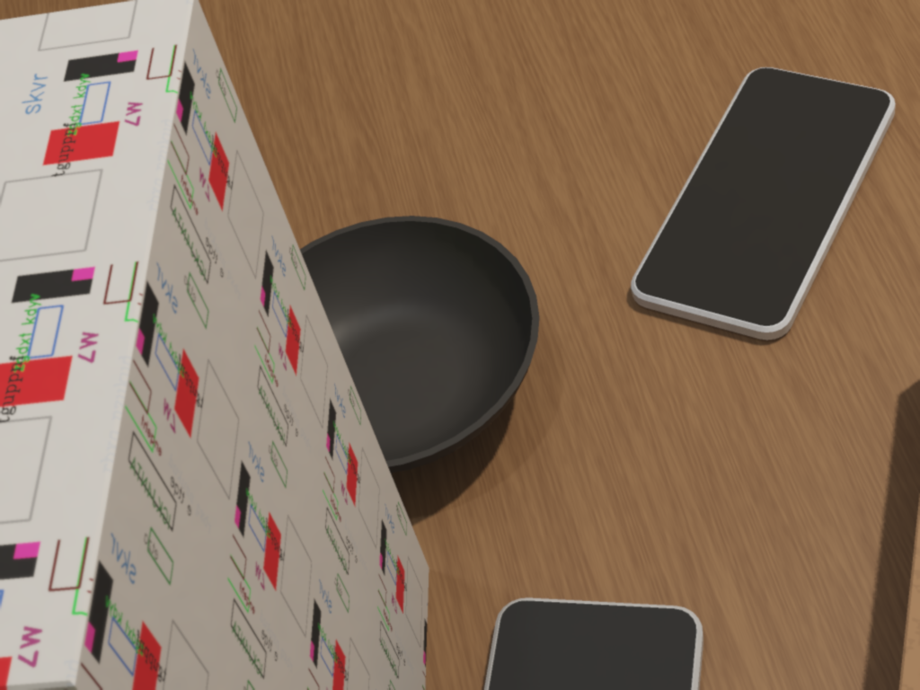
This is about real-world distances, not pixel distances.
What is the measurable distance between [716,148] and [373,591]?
0.296 meters

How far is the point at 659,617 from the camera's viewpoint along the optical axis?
0.609m

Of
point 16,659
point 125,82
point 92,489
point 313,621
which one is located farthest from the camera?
point 313,621

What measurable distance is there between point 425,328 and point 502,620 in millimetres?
152

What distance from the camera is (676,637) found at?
1.976ft

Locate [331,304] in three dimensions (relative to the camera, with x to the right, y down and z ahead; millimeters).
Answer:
(-56, -18, 727)

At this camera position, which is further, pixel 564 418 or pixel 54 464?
pixel 564 418

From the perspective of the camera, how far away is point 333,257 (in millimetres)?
725

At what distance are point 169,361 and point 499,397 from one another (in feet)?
1.016

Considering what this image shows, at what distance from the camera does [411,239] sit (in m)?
0.723

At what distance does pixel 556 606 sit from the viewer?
619 mm

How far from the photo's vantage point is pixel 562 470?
0.666 meters

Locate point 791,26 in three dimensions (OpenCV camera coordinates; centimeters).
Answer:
(15.9, -15.3, 79.8)

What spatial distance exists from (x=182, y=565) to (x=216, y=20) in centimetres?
56.5

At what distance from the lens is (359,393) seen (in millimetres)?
705

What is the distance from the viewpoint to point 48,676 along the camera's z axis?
1.007 ft

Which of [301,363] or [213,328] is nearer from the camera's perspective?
[213,328]
